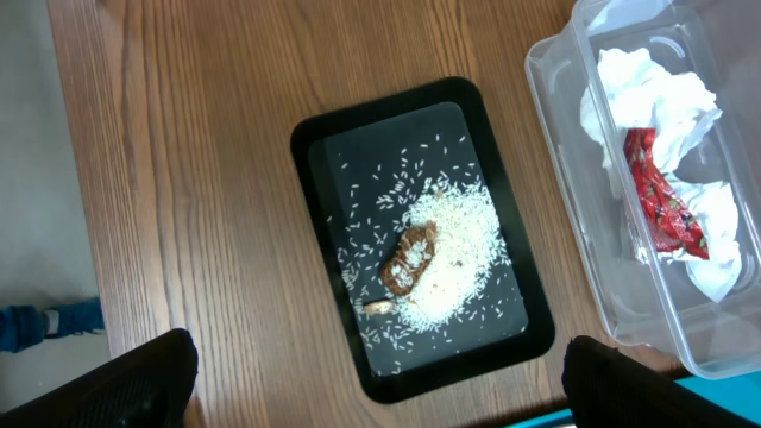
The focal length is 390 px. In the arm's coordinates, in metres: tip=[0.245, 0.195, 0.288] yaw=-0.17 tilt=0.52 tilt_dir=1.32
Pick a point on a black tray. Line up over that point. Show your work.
Black tray: pixel (350, 140)
Spot straight below the gripper: (367, 268)
Error right in the picture ≈ -0.019 m
Error up in the picture ≈ 0.129 m
Picture right, in the arm's axes = (cos(yaw), sin(yaw)) = (cos(-0.17), sin(-0.17)) = (0.986, -0.169)
Picture up, in the arm's axes = (-sin(yaw), cos(yaw)) = (0.169, 0.986)
Move = error right × picture right + error up × picture up = -0.019 × (0.986, -0.169) + 0.129 × (0.169, 0.986) = (0.003, 0.130) m
New position = tip + move = (0.245, 0.195) + (0.003, 0.130) = (0.248, 0.325) m
Distance to move = √(0.003² + 0.130²) = 0.130 m
Lined up to begin with (within 0.02 m)? 0.130 ≥ 0.02, so no
